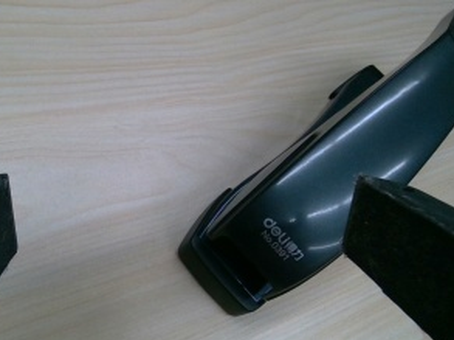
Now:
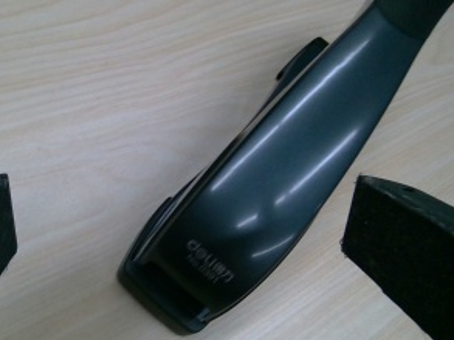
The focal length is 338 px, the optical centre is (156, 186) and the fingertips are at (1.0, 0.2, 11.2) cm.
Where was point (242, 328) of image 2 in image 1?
[287, 318]
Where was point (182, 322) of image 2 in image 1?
[238, 300]
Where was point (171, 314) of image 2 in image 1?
[228, 291]
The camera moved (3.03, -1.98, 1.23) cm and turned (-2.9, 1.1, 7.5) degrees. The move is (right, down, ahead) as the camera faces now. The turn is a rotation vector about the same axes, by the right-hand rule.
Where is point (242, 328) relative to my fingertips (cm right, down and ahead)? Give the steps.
Match in image 1: (287, 318)
Lens distortion: small
With the camera's turn undone = (287, 318) rotated by (2.9, -1.1, -7.5) degrees = (292, 281)
Parallax in x = 292 - 242 = 50 px
Pixels from centre = 292 - 156 = 136 px
Depth = (focal length * move right - pixels from centre * move ahead) / parallax = (338 * 3.03 - 136 * 1.23) / 50 = (1024.14 - 167.28) / 50 = 856.86 / 50 = 17.1 cm
Right of the camera = (x - centre x) * depth / focal length = (242 - 156) * 17.1 / 338 = 4.4 cm
Down from the camera = (y - centre y) * depth / focal length = (328 - 186) * 17.1 / 338 = 7.2 cm
From the fingertips = (right, down, depth) - fingertips = (4.4, 7.2, 17.1) - (1.0, 0.2, 11.2) = (3.4, 7.0, 5.9) cm
Is that point where the fingertips would close? no
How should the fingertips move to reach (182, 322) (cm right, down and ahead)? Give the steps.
Match in image 1: (238, 300)
Lens distortion: small
With the camera's turn undone = (238, 300) rotated by (2.9, -1.1, -7.5) degrees = (243, 270)
Parallax in x = 243 - 182 = 61 px
Pixels from centre = 243 - 156 = 87 px
Depth = (focal length * move right - pixels from centre * move ahead) / parallax = (338 * 3.03 - 87 * 1.23) / 61 = (1024.14 - 107.01) / 61 = 917.13 / 61 = 15.0 cm
Right of the camera = (x - centre x) * depth / focal length = (182 - 156) * 15.0 / 338 = 1.2 cm
Down from the camera = (y - centre y) * depth / focal length = (322 - 186) * 15.0 / 338 = 6.0 cm
From the fingertips = (right, down, depth) - fingertips = (1.2, 6.0, 15.0) - (1.0, 0.2, 11.2) = (0.2, 5.8, 3.8) cm
Is that point where the fingertips would close? no
